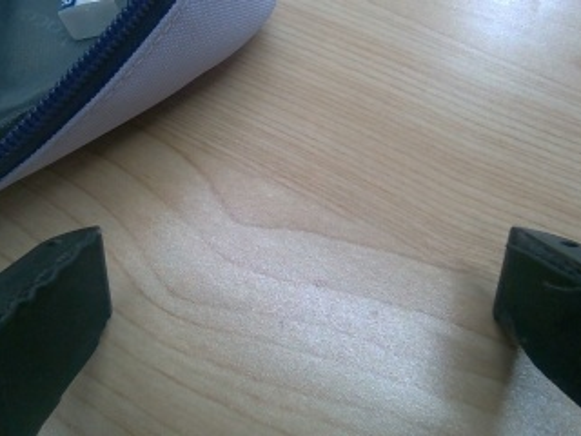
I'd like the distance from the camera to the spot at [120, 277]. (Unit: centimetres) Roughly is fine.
approximately 10 cm
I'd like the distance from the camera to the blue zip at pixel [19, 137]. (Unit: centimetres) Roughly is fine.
approximately 8 cm
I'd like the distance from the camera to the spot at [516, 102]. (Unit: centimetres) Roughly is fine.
approximately 13 cm
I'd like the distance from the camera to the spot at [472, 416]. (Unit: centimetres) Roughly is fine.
approximately 9 cm
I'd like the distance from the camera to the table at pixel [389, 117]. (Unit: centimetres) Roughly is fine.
approximately 12 cm
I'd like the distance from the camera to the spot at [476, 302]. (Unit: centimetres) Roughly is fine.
approximately 10 cm
